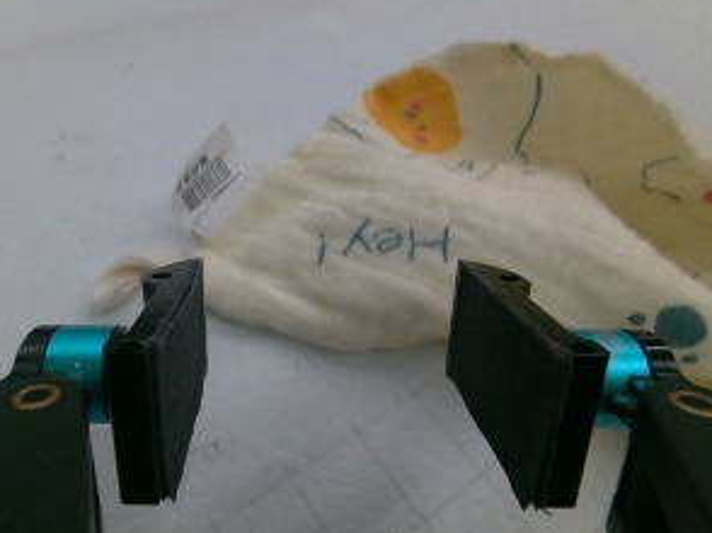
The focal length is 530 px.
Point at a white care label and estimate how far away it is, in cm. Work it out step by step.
Location: (216, 175)
Endpoints: (189, 163), (235, 202)
Size in pixels = √((235 - 189)² + (202 - 163)²) = 60 px
Real size ≈ 1.9 cm
Depth = focal length × real size / size in pixels = 530 × 1.9 / 60 = 16.8 cm
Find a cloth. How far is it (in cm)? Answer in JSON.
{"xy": [504, 161], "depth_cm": 16.2}
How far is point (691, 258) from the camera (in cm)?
15.0
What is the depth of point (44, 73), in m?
0.210
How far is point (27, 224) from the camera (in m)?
0.159
